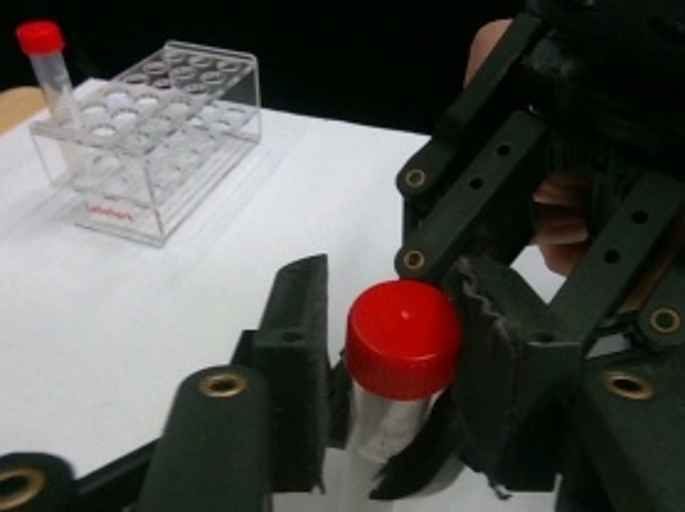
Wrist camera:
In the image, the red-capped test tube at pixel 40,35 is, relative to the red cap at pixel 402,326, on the left.
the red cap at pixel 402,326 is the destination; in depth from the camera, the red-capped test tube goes closer
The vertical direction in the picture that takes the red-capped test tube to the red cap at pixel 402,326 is down.
